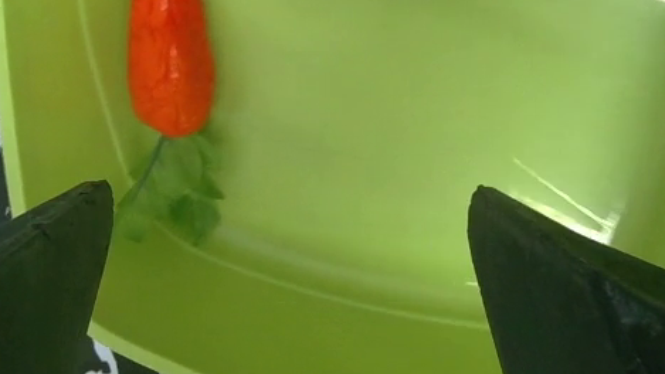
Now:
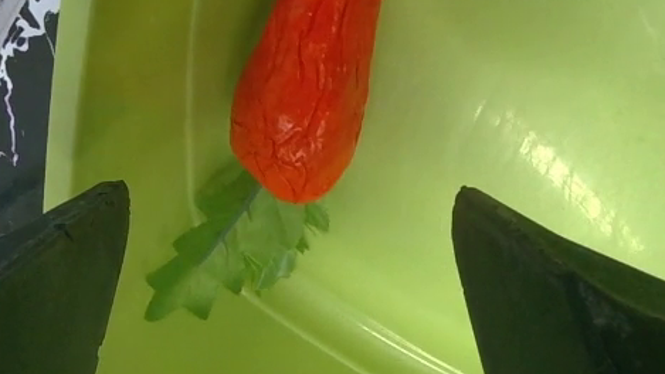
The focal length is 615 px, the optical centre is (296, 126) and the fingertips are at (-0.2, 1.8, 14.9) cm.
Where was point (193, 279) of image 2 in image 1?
[129, 217]
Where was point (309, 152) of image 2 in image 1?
[173, 83]
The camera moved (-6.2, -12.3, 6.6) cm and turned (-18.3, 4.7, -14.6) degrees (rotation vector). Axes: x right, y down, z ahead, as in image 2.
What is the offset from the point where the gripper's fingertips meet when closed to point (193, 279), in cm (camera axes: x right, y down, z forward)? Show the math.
Same point in image 1: (129, 217)
Lens distortion: small
Corrected for the turn = (129, 217) rotated by (18.3, -4.7, 14.6) degrees = (78, -33)
Parallax in y = -33 - 279 = -312 px
Pixels from centre = -33 - 126 = -159 px
Depth = (focal length * move down - pixels from centre * move ahead) / parallax = (615 * (-12.3) - (-159) * 6.6) / (-312) = (-7564.5 - (-1049.4)) / (-312) = -6515.1 / (-312) = 20.9 cm
Right of the camera = (x - centre x) * depth / focal length = (193 - 296) * 20.9 / 615 = -3.5 cm
Down from the camera = (y - centre y) * depth / focal length = (279 - 126) * 20.9 / 615 = 5.2 cm
From the fingertips = (right, down, depth) - fingertips = (-3.5, 5.2, 20.9) - (-0.2, 1.8, 14.9) = (-3.3, 3.4, 6.0) cm
Between the fingers? no
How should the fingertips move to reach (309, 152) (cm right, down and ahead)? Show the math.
Same point in image 1: (173, 83)
Lens distortion: small
Corrected for the turn = (173, 83) rotated by (18.3, -4.7, 14.6) degrees = (150, -168)
Parallax in y = -168 - 152 = -320 px
Pixels from centre = -168 - 126 = -294 px
Depth = (focal length * move down - pixels from centre * move ahead) / parallax = (615 * (-12.3) - (-294) * 6.6) / (-320) = (-7564.5 - (-1940.4)) / (-320) = -5624.1 / (-320) = 17.6 cm
Right of the camera = (x - centre x) * depth / focal length = (309 - 296) * 17.6 / 615 = 0.4 cm
Down from the camera = (y - centre y) * depth / focal length = (152 - 126) * 17.6 / 615 = 0.7 cm
From the fingertips = (right, down, depth) - fingertips = (0.4, 0.7, 17.6) - (-0.2, 1.8, 14.9) = (0.6, -1.1, 2.7) cm
Between the fingers? no
